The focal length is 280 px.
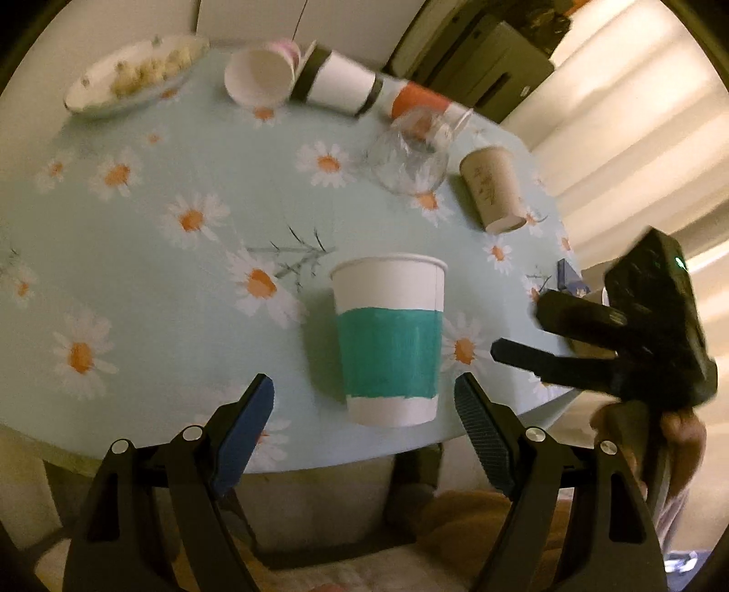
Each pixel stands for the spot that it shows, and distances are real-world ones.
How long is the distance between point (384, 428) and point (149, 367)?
6.54 inches

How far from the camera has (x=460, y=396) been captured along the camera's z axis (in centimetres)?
10.9

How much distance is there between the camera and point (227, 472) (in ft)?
0.222

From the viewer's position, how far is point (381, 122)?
0.952 ft

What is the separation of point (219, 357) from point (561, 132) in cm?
121.5

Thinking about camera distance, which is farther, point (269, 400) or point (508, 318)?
point (508, 318)

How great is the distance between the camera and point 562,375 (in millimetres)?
176

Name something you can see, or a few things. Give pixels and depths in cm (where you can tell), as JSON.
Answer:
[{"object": "brown paper cup", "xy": [492, 189], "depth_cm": 26.1}, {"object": "daisy-print table", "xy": [159, 273], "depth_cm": 15.6}, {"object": "clear glass", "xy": [410, 154]}, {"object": "teal band", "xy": [390, 342]}, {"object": "white cup", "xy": [259, 75], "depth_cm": 19.7}]

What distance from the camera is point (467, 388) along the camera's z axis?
102 millimetres

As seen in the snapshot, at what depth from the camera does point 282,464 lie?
15.3 centimetres

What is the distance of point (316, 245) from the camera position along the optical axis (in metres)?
0.209

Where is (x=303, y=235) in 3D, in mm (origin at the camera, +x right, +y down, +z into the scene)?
(-48, -53, 207)

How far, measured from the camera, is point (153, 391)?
0.134 metres

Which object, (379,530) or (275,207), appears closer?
(275,207)

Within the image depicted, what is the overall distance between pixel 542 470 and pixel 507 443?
16 millimetres

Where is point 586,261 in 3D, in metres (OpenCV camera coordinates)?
(0.728, -0.146, 0.714)

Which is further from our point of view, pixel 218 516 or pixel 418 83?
pixel 418 83
